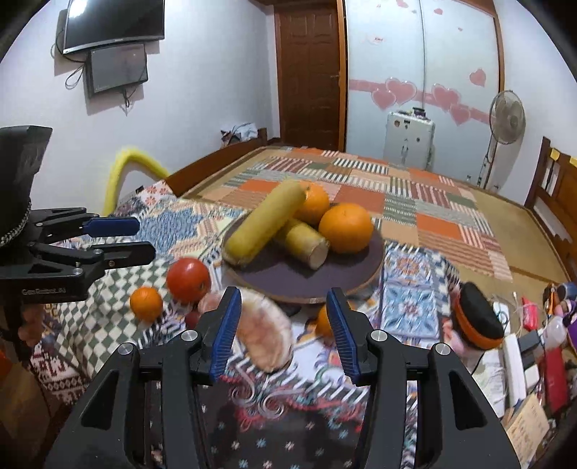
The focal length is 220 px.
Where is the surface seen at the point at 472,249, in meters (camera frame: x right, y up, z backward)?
(0.619, -0.031, -0.527)

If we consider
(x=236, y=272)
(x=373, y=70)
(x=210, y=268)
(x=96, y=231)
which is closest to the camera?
(x=96, y=231)

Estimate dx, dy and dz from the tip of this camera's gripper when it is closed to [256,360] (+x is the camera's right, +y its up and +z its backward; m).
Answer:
(-0.021, -0.062, -0.033)

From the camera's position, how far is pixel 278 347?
0.162 metres

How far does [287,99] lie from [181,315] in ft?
9.419

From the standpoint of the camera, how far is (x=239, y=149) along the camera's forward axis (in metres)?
1.165

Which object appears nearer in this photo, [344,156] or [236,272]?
[236,272]

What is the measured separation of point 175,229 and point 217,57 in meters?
1.986

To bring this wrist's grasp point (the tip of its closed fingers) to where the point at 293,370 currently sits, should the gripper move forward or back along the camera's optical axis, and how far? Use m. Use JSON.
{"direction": "forward", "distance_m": 0.033}

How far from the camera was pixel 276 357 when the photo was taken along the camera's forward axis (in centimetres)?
15.8

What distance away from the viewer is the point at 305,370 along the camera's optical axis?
161 mm

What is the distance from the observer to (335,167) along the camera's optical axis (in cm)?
104.1

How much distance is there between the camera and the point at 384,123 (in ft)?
5.429

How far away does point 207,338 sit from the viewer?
0.252ft

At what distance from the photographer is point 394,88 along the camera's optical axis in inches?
55.98

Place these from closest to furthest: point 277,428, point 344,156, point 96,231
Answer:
point 277,428
point 96,231
point 344,156

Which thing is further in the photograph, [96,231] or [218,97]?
[218,97]

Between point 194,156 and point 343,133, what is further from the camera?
point 343,133

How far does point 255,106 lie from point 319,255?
8.325 feet

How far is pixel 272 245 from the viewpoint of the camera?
28.1 cm

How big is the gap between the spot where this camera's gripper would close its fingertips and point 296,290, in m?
0.085

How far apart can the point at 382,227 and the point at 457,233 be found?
296 millimetres

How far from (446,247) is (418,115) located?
1329 mm

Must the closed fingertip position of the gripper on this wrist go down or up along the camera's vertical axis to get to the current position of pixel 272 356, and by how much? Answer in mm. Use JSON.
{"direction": "down", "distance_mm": 56}

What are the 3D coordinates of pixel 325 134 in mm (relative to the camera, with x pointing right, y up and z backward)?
(536, 1287, -2486)

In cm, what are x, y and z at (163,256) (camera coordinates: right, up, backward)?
(-16.9, -2.4, -28.7)

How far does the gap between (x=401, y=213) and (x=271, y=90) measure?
2.547 metres
